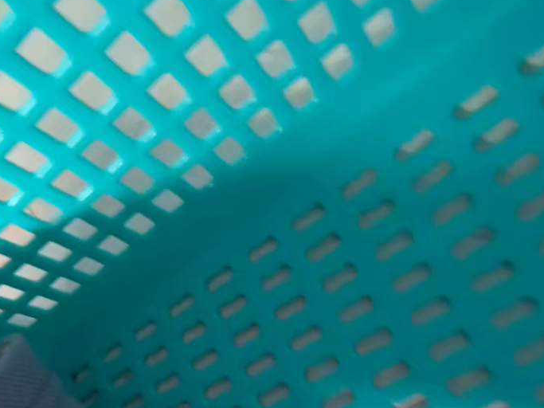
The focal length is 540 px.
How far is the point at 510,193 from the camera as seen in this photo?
0.145m

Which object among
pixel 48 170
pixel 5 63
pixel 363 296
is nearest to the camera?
pixel 5 63

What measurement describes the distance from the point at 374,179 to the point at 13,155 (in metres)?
0.093

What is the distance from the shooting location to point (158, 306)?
6.67 inches

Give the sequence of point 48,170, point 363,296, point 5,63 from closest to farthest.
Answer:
point 5,63, point 48,170, point 363,296

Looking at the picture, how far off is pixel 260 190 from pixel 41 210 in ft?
0.202

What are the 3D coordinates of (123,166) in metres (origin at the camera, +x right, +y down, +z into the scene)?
(-0.038, -0.009, 0.137)

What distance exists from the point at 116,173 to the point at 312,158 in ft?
0.180

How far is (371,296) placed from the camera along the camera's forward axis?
15.0 centimetres

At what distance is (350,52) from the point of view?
147 millimetres

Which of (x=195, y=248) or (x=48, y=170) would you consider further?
(x=195, y=248)

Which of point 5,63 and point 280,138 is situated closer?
point 5,63

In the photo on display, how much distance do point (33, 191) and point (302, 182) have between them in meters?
0.074

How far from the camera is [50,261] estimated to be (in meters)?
0.148

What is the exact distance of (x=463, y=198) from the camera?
5.83 inches

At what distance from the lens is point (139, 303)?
6.76 inches

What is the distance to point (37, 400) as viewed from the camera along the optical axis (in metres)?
0.129

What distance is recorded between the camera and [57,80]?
113mm

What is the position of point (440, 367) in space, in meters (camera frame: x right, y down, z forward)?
(0.042, 0.040, 0.141)

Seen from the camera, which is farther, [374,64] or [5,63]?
[374,64]

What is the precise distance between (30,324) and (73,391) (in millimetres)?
29

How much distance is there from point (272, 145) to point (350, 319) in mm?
49

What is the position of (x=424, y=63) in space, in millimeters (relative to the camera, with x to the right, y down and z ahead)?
(36, -31, 156)
